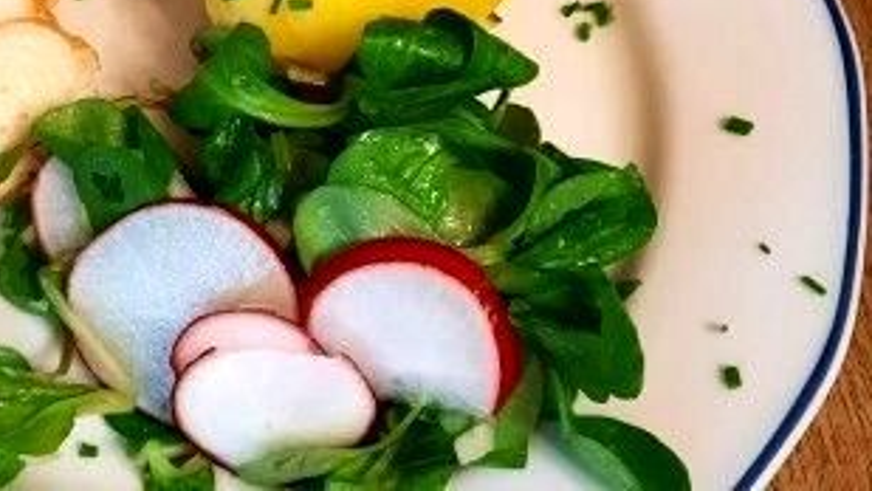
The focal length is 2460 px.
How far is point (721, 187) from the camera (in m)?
0.47
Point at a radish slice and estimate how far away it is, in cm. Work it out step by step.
Position in the image: (170, 286)
Endpoints: (80, 340), (261, 238)
Size in the image = sqrt((261 - 80)**2 + (340 - 238)**2) = 208 px
True size ~ 3.7 cm
Distance from the camera = focal length * true size / size in the image = 2460 * 3.7 / 208 = 43.8 cm
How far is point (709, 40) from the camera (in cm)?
48.8
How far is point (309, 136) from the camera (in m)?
0.46
